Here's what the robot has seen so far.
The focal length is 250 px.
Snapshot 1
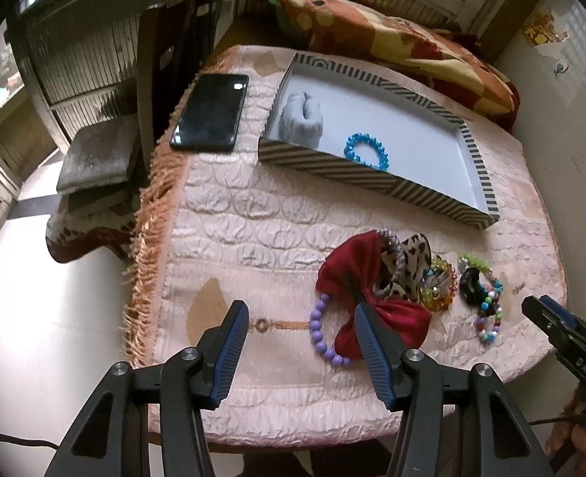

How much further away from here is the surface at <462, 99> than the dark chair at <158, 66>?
The surface at <462, 99> sits 11.8 cm further back.

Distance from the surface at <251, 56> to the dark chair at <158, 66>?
It comes to 15.5 cm.

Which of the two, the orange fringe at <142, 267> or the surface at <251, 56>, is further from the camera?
The surface at <251, 56>, by depth.

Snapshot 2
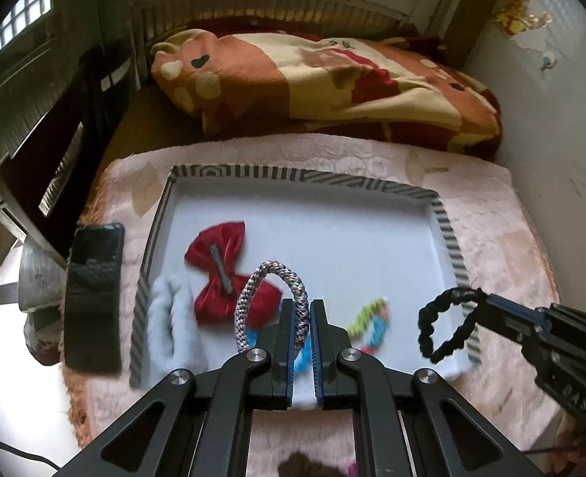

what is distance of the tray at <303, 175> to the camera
Approximately 26.4 cm.

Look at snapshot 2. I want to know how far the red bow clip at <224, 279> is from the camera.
Roughly 20.1 cm from the viewpoint.

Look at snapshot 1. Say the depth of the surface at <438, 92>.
Around 40.8 cm.

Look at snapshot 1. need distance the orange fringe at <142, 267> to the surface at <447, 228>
Straight line: 33.6 cm.

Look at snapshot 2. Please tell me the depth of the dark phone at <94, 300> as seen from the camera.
The camera is 18.3 cm from the dark phone at <94, 300>.

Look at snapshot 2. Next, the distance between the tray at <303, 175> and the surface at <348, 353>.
Estimated: 21.8 cm.

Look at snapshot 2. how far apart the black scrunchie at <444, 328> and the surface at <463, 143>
34.8 cm or so.

